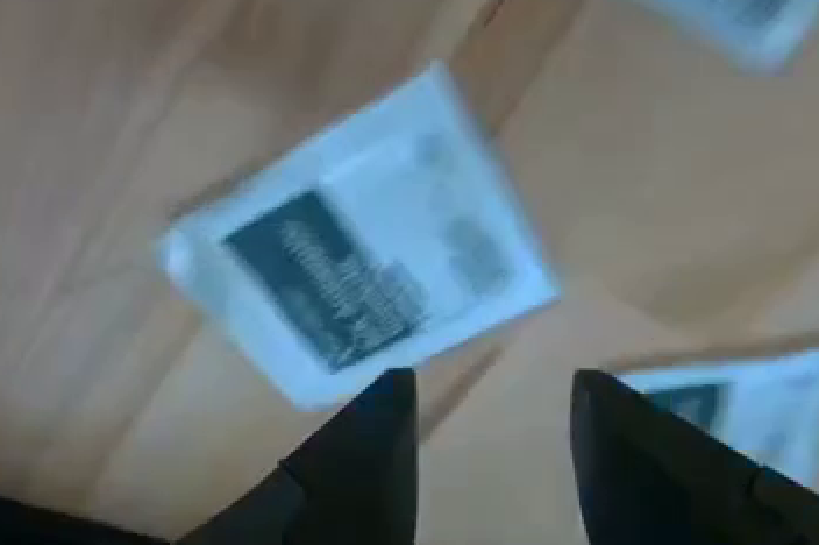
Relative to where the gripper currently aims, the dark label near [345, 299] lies 2.7 cm to the left and 0.5 cm up.
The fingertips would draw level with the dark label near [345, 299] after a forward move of 3.1 cm.
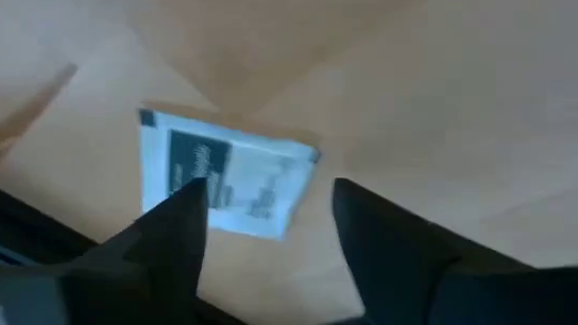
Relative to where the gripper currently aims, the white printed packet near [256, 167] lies 0.6 cm to the left and 0.8 cm up.
